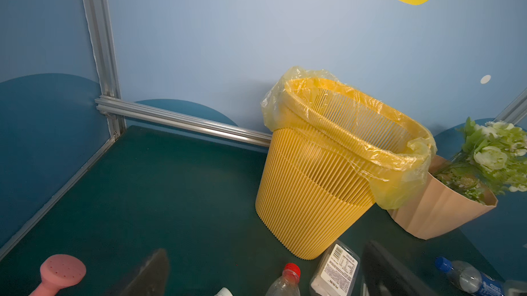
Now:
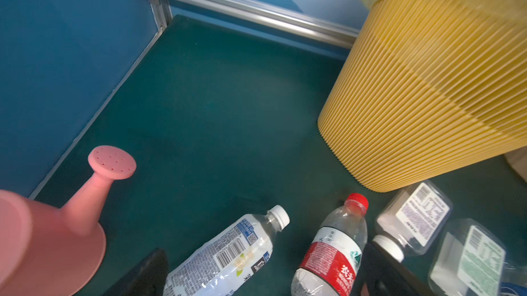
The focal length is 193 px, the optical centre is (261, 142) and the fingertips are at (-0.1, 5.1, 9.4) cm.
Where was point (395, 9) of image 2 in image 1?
[284, 137]
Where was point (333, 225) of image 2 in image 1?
out of view
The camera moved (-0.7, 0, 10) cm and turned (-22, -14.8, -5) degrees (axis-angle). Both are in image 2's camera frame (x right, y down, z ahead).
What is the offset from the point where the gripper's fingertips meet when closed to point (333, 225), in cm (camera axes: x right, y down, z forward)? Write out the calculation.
Match in image 1: out of view, so can't triangulate
Depth ~ 26.8 cm
Right of the camera ~ 9.9 cm
Down from the camera ~ 10.6 cm
Offset = (right, down, depth) - fingertips = (9.9, 10.6, 26.8) - (-0.1, 5.1, 9.4) = (10.0, 5.5, 17.4) cm
Between the fingers? no
